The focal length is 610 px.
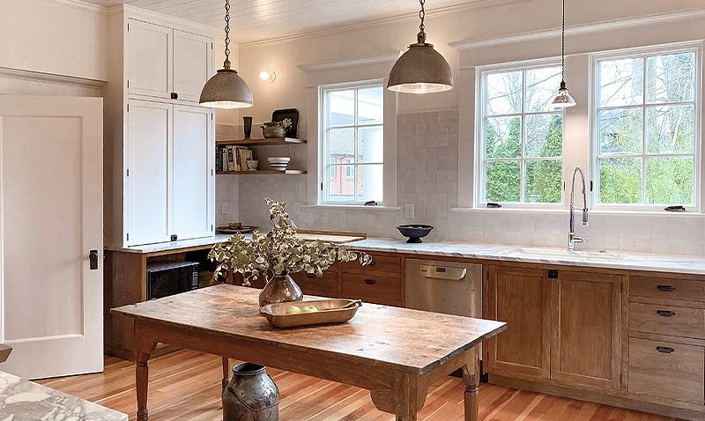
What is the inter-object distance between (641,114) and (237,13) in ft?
10.6

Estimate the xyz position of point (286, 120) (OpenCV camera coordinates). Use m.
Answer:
(-0.62, -0.85, 5.70)

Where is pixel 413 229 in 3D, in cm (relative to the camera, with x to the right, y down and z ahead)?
(49, 15, 486)

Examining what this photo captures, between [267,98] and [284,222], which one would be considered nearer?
[284,222]

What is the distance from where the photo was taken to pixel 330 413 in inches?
145

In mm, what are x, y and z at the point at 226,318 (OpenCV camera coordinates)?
(-581, 496, 2795)

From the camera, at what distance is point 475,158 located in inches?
191

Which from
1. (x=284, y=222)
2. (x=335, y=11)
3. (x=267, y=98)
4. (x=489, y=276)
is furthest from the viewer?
(x=267, y=98)

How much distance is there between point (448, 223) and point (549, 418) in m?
1.81

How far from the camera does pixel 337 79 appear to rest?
5.53m

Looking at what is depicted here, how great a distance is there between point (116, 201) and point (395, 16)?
2743 millimetres

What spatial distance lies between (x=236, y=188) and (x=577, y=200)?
3.38m

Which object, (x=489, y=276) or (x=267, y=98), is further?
(x=267, y=98)

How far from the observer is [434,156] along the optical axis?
502 centimetres

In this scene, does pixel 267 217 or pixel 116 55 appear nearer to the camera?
pixel 116 55

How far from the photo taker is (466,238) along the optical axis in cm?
489

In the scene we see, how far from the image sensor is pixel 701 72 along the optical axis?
401 cm

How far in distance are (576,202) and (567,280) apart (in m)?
0.82

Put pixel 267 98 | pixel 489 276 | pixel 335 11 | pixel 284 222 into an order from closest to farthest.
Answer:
1. pixel 284 222
2. pixel 489 276
3. pixel 335 11
4. pixel 267 98

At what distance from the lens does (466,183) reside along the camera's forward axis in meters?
4.86

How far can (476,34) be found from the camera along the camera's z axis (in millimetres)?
4777

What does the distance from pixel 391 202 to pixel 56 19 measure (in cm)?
297

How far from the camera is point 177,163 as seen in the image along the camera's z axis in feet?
17.0
